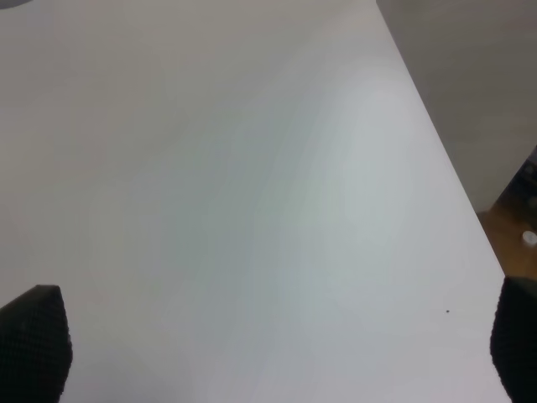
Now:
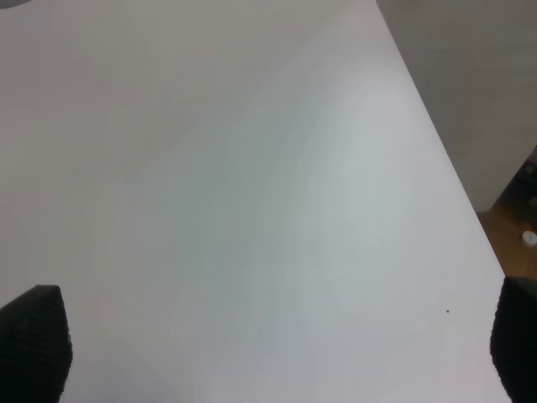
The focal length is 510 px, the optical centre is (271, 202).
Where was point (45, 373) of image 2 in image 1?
on the gripper
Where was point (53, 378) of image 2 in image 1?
on the gripper
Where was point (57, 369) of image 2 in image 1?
on the gripper
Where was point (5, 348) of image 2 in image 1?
on the gripper
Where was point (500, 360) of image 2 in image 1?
on the gripper
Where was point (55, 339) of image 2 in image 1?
on the gripper
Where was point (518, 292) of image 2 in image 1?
on the gripper
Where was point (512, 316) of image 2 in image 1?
on the gripper
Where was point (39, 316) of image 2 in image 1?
on the gripper
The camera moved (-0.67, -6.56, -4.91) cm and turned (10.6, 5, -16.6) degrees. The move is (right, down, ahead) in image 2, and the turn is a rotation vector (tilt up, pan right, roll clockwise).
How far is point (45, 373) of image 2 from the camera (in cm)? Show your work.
In image 1: it moves with the camera, so can't triangulate
Depth by eye ≈ 10.7 cm
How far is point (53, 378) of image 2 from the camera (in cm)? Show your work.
In image 1: it moves with the camera, so can't triangulate
Depth by eye ≈ 11.1 cm
